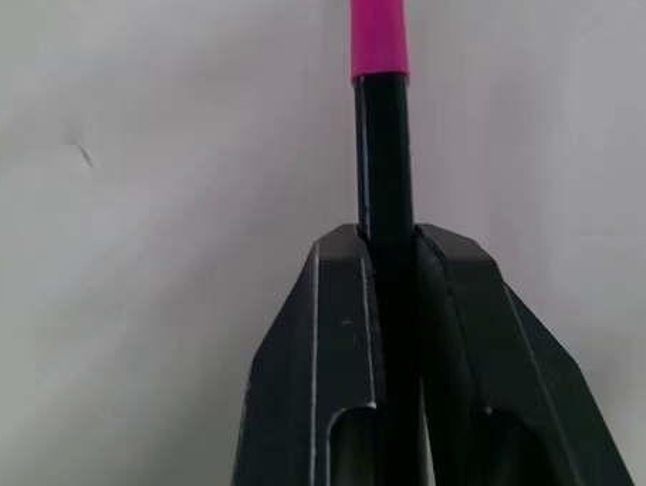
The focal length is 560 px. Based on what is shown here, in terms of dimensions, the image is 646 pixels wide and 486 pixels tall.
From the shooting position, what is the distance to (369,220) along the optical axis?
90 mm

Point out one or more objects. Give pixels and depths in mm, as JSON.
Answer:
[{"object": "marker", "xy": [384, 157], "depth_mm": 91}]

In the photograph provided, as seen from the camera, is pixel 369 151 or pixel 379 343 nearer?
pixel 379 343

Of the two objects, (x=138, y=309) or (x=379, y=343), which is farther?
(x=138, y=309)

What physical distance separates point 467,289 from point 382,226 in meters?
0.022

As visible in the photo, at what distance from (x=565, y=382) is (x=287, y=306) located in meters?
0.033

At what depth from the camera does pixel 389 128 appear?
0.302 ft

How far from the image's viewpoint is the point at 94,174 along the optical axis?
0.114m

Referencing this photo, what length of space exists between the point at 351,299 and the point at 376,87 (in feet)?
0.132

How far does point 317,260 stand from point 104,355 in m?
0.056

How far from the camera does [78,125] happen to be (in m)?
0.115

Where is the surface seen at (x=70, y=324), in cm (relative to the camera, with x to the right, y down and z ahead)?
(-5.0, 1.6, 11.0)

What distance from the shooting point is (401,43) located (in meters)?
0.094

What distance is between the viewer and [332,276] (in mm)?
74

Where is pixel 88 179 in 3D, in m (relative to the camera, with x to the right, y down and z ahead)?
(-0.049, -0.013, 0.114)

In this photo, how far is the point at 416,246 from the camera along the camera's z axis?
88 mm

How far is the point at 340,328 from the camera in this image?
0.216ft
